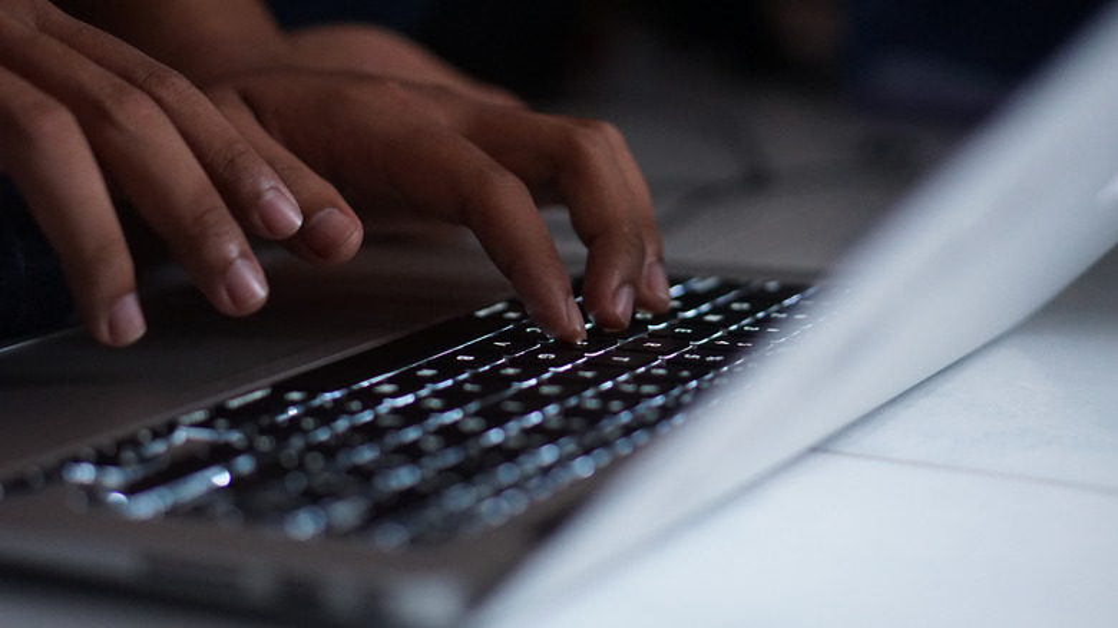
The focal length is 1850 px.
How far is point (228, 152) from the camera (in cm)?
64.2
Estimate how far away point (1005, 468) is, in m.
0.534
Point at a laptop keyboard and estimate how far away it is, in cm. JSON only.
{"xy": [445, 420], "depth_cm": 52.6}
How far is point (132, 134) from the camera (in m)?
0.621
